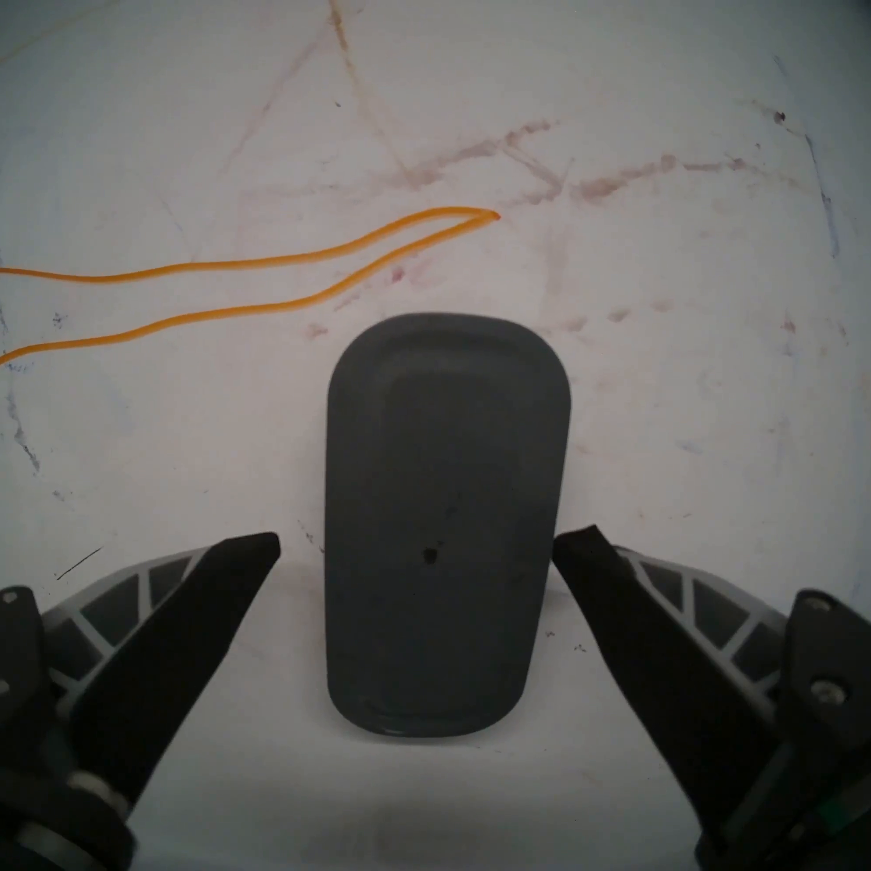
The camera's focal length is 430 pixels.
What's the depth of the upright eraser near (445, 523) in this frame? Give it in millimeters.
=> Estimated at 103mm.
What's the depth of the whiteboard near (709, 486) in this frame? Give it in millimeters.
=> Estimated at 131mm.
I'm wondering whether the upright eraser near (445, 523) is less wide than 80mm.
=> Yep
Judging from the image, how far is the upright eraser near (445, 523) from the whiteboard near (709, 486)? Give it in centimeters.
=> About 9.4cm, straight-line.
